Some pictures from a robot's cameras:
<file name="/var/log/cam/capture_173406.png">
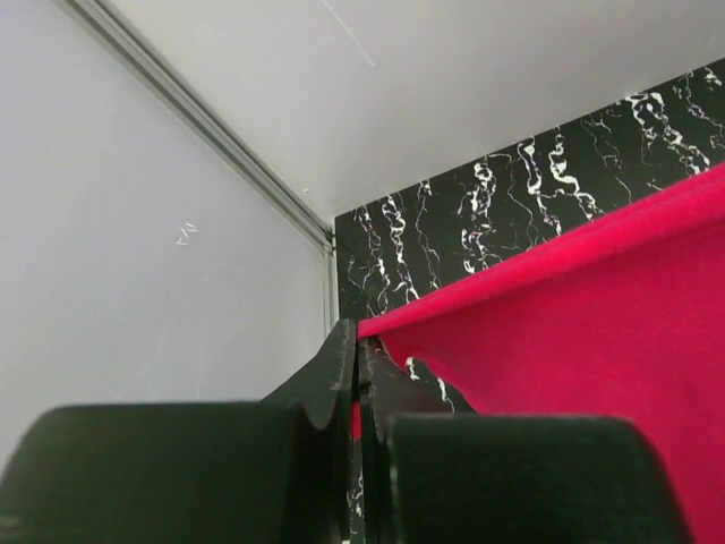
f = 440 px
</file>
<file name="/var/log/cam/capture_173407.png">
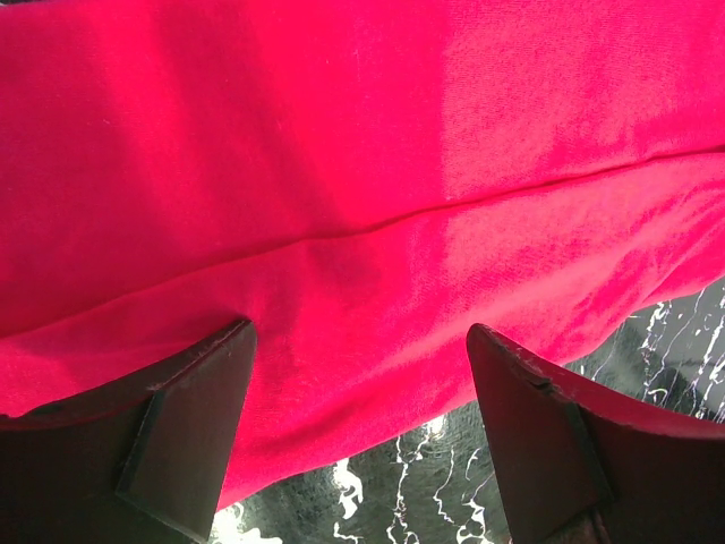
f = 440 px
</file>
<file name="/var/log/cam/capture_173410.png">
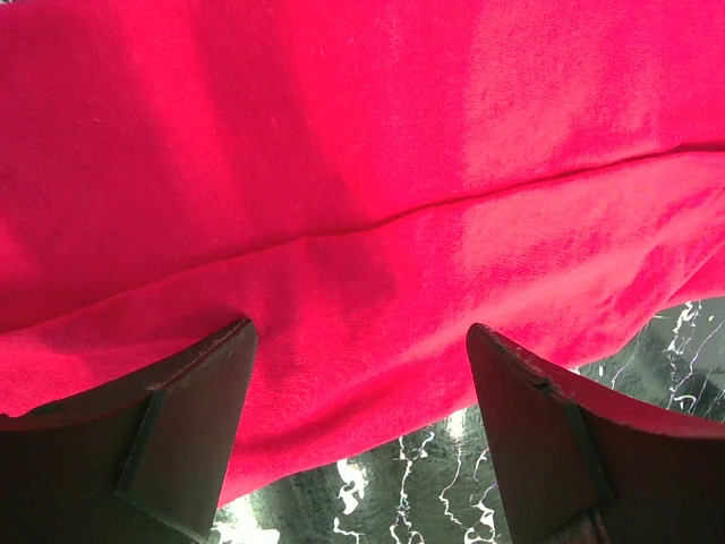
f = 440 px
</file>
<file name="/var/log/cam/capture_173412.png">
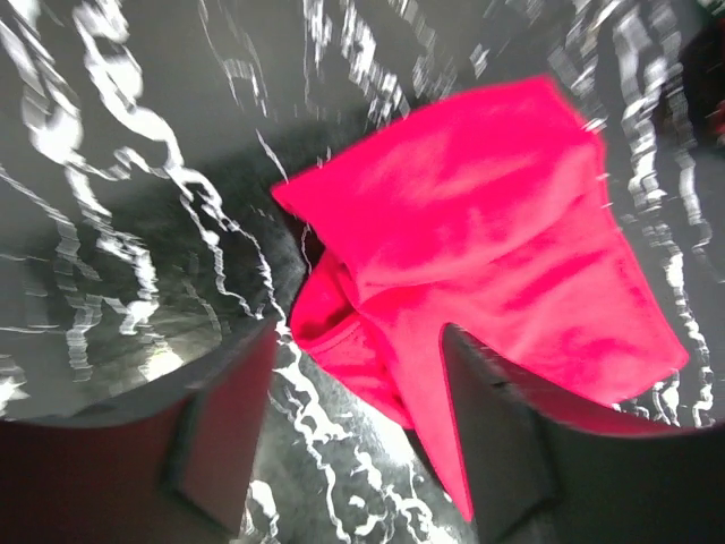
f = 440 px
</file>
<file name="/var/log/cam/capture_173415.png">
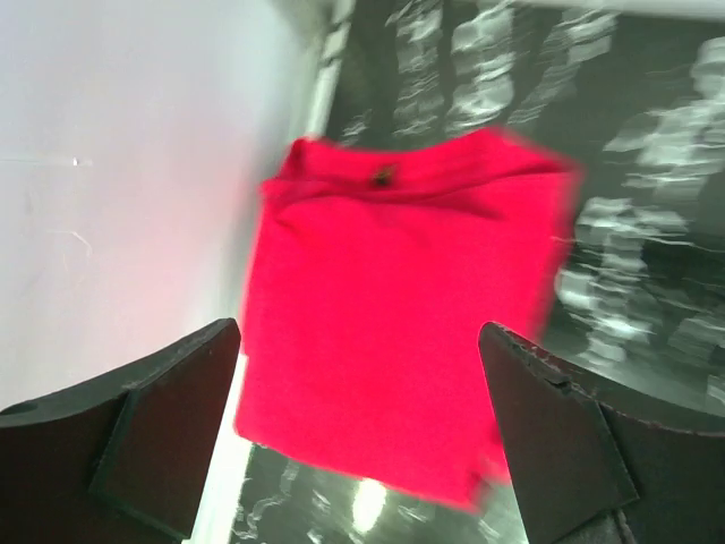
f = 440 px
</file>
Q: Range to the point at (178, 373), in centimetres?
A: 10.2 cm
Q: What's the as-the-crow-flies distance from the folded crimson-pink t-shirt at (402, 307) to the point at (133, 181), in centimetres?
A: 18.3 cm
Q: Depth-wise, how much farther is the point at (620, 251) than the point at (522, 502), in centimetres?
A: 18.4 cm
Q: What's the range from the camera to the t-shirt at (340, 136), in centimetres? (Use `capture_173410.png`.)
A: 13.4 cm
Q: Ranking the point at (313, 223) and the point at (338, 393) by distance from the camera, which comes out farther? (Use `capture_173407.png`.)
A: the point at (338, 393)
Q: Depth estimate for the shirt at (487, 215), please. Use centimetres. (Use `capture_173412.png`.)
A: 25.6 cm
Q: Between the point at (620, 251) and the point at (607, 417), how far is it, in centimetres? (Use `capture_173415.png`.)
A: 26.1 cm
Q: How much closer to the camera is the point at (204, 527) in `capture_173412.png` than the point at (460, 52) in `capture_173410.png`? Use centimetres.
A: 4.8 cm
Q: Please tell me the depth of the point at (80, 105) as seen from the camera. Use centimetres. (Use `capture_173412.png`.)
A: 23.5 cm
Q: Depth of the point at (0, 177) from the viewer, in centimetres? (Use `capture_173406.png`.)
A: 34.6 cm
